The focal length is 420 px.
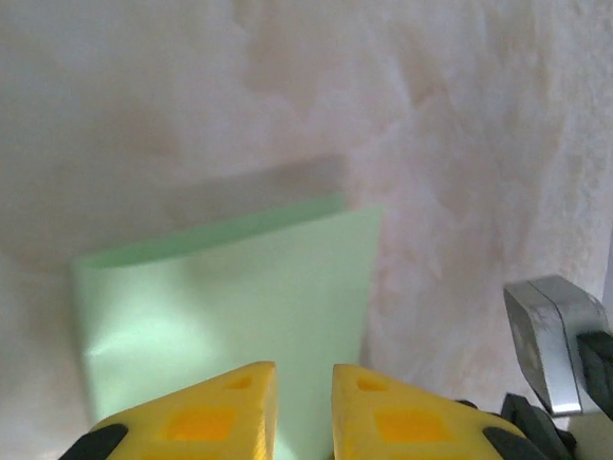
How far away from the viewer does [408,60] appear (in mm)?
178

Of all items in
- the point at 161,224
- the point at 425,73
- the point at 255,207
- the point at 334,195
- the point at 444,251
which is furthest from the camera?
the point at 444,251

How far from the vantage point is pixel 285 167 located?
13.7cm

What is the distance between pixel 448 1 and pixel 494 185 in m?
0.113

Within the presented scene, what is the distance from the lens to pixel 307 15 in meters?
0.135

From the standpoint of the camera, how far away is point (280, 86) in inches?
5.18

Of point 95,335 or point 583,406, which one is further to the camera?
point 583,406

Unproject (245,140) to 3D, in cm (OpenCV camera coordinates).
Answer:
(-1.8, -2.7, 12.5)

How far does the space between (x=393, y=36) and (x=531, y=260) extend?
0.236 meters

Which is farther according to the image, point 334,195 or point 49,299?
point 334,195

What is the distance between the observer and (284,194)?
0.454 ft

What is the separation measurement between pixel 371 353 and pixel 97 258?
0.128 meters

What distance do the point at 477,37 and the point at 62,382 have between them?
0.236m

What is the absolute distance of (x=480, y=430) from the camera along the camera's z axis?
62mm

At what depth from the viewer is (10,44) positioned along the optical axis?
0.082 metres

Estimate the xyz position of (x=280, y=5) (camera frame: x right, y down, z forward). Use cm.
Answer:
(-0.8, -6.9, 12.7)

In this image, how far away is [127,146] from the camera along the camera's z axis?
3.96 inches

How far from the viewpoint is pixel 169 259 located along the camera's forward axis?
0.112m

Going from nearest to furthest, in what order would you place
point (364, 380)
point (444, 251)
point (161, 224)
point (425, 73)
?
point (364, 380) < point (161, 224) < point (425, 73) < point (444, 251)

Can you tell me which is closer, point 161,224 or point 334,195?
point 161,224

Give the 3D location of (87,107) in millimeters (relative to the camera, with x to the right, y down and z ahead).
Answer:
(-50, -28, 93)

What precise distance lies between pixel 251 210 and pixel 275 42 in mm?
52

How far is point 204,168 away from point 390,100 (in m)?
0.092
